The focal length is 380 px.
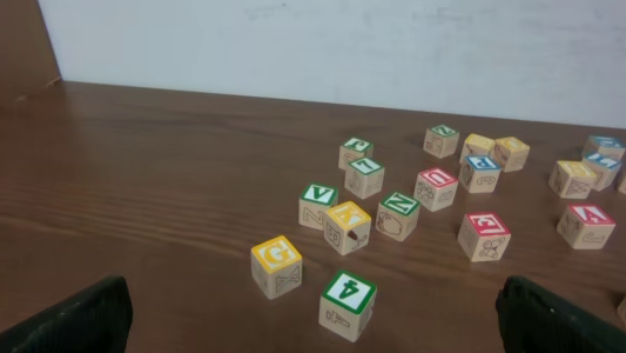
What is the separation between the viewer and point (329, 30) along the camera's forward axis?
1.837ft

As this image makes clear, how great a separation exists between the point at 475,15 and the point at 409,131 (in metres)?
0.183

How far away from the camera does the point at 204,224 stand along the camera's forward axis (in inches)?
14.35

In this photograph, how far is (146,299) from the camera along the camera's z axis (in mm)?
291

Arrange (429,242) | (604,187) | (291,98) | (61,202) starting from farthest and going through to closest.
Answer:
1. (291,98)
2. (604,187)
3. (61,202)
4. (429,242)

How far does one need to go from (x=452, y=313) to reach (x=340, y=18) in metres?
0.428

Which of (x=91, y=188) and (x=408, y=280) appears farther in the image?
(x=91, y=188)

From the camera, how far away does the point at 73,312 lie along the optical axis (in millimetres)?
75

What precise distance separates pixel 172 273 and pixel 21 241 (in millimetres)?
147

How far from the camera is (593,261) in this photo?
0.339 meters

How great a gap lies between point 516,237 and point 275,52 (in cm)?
42.2

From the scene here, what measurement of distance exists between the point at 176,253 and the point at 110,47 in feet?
1.514

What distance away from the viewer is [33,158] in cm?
45.1

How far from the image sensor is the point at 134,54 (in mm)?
625

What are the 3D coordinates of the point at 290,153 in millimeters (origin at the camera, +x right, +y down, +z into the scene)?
(-28, -29, 478)

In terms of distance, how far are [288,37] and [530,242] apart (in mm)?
425

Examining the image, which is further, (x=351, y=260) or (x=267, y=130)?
(x=267, y=130)

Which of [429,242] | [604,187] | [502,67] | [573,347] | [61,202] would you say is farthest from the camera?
[502,67]

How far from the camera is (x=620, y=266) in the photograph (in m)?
0.336

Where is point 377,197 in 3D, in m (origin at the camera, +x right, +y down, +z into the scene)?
(0.068, 0.022, 0.407)

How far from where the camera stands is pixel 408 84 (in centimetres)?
58.7

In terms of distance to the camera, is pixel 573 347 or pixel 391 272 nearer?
pixel 573 347

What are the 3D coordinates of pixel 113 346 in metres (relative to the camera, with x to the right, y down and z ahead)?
(-0.047, 0.040, 0.089)
